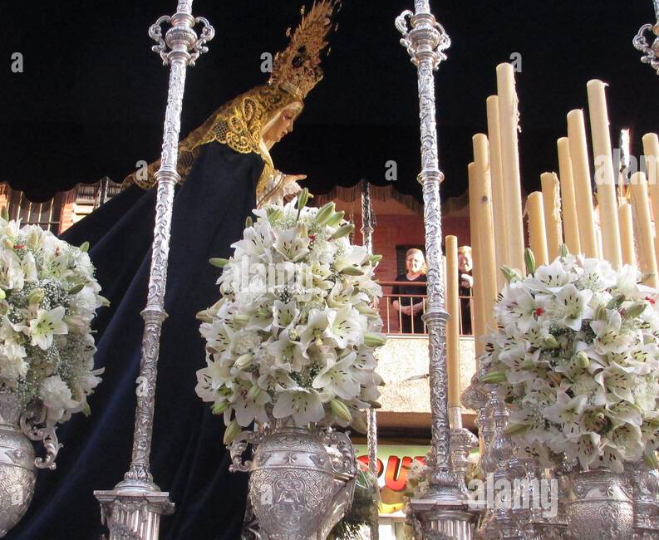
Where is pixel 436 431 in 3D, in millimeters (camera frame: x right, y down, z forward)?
(387, 587, 3100)

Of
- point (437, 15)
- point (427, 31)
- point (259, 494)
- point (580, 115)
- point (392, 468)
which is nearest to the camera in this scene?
point (259, 494)

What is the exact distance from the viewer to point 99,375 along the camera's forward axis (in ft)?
13.8

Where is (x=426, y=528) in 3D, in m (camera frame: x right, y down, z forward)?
(0.35, 0.93, 3.05)

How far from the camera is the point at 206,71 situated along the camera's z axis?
5.90 meters

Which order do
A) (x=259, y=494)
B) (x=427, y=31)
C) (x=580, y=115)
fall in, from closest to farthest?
(x=259, y=494)
(x=427, y=31)
(x=580, y=115)

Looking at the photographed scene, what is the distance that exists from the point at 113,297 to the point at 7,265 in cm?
165

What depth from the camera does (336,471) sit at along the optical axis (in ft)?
10.4

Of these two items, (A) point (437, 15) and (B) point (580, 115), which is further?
(A) point (437, 15)

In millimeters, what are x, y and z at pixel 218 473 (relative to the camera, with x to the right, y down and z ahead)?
(-549, 1010, 4166)

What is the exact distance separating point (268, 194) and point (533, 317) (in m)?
2.40

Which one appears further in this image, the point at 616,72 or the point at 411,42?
the point at 616,72

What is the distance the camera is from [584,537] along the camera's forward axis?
3241mm

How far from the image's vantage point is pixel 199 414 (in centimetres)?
443

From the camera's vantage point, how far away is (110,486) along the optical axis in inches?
162

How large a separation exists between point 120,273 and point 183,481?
137 centimetres

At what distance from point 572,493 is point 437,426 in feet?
2.22

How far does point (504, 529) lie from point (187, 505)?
59.5 inches

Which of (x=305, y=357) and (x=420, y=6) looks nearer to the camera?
(x=305, y=357)

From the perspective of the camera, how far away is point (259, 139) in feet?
17.8

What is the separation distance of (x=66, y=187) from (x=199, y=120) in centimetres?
147

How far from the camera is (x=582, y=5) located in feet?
18.8

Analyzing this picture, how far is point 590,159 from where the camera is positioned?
724 centimetres
